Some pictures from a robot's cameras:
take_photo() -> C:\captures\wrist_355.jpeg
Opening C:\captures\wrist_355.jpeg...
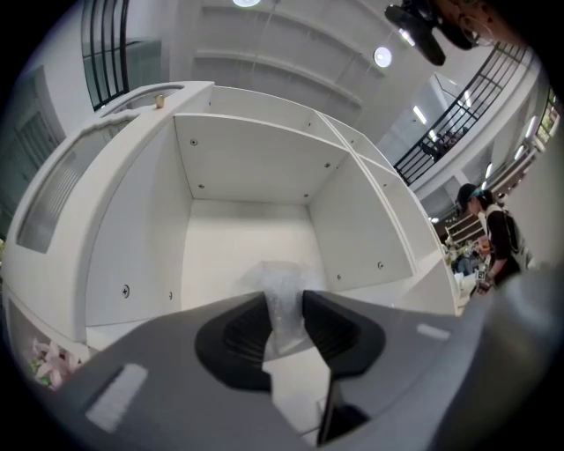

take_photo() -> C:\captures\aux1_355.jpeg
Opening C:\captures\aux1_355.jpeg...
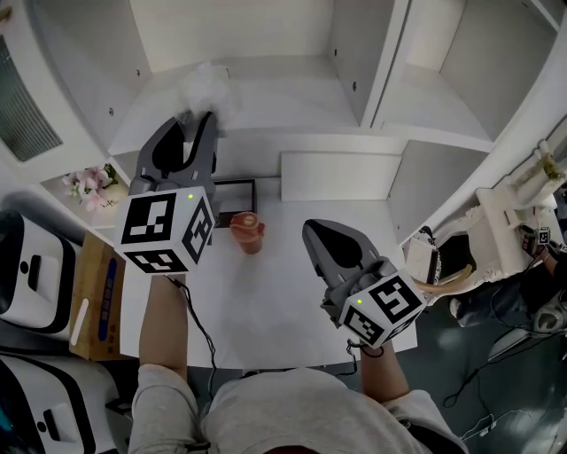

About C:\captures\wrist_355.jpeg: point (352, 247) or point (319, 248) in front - Point (352, 247)
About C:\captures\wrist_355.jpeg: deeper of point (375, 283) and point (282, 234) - Point (282, 234)
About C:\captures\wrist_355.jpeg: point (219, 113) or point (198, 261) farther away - Point (219, 113)
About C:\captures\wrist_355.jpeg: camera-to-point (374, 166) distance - 35 cm
